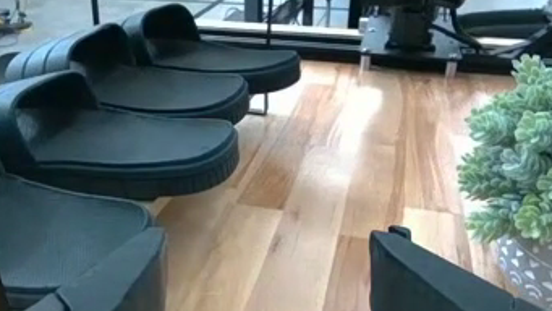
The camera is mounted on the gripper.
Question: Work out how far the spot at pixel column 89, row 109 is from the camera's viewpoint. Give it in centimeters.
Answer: 38.7 cm.

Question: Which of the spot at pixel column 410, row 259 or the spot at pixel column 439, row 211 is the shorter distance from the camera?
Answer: The spot at pixel column 410, row 259.

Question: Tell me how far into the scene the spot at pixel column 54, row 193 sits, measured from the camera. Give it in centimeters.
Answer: 28.1 cm.

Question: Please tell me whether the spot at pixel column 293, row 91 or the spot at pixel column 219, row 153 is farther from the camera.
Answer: The spot at pixel column 293, row 91.

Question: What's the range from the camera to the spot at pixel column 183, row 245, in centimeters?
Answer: 36.9 cm.

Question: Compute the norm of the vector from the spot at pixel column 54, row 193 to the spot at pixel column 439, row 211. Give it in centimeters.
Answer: 28.5 cm.

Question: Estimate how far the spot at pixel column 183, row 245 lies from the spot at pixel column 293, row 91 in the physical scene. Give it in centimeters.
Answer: 31.7 cm.

